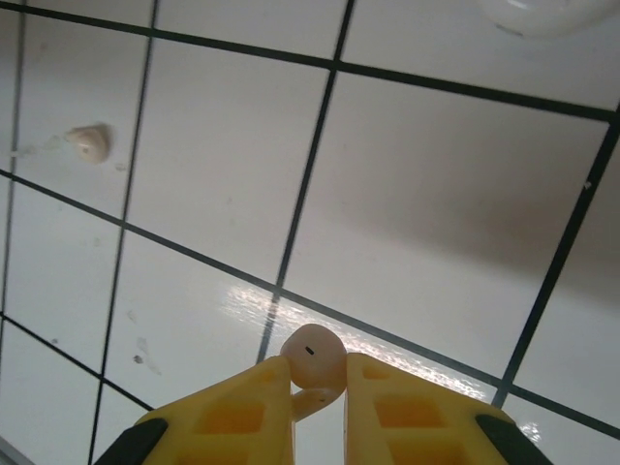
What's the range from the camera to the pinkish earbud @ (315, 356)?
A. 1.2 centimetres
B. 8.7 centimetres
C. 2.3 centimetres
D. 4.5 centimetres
B.

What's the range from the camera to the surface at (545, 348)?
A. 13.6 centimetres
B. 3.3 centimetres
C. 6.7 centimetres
A.

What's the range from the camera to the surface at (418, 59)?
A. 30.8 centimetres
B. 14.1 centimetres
B.

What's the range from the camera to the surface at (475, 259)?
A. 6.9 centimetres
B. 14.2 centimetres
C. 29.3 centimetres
B.

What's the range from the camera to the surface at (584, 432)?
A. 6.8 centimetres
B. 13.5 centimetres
B.

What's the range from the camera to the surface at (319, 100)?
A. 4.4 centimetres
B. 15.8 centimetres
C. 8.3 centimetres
B.

